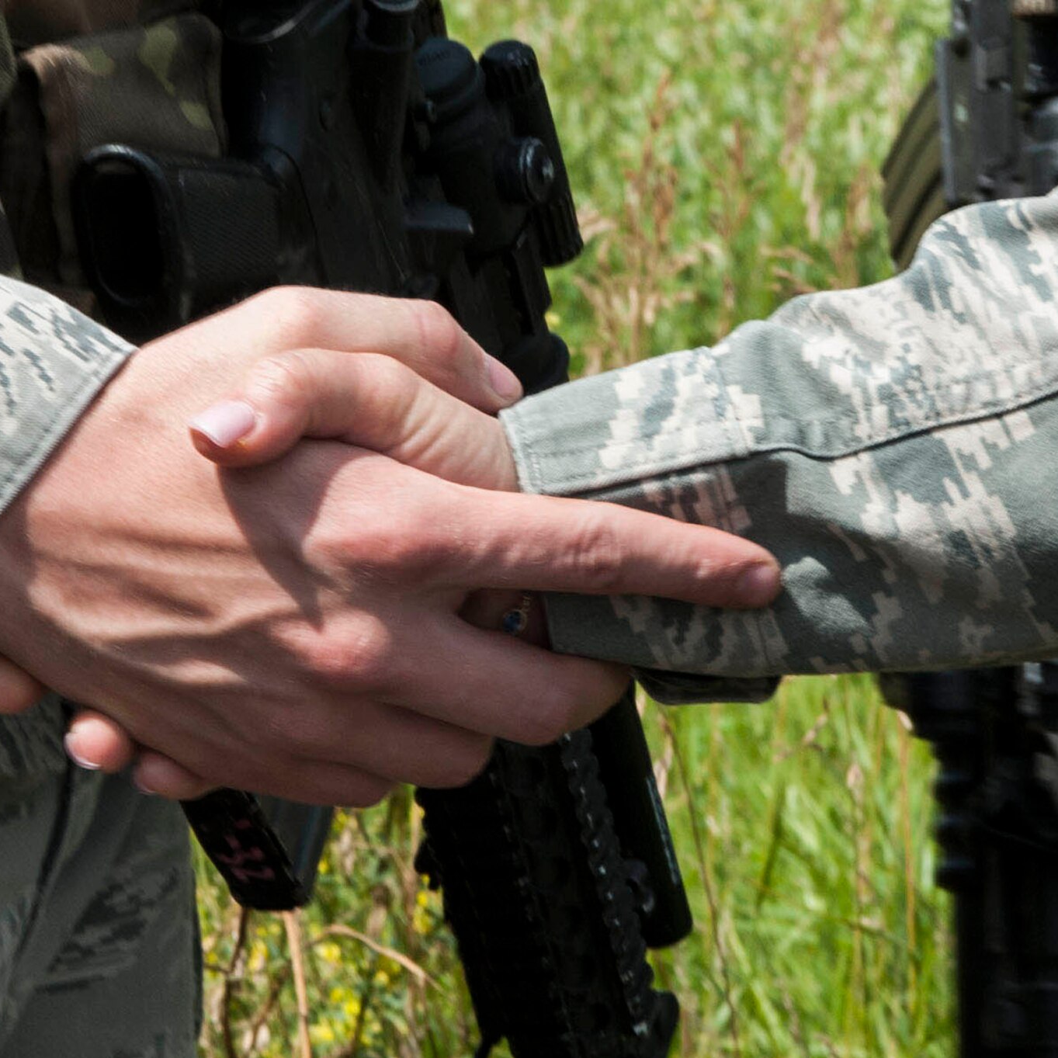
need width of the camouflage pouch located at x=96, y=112 approx. 7.8 cm
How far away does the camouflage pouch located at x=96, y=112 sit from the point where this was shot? approx. 75.5 cm
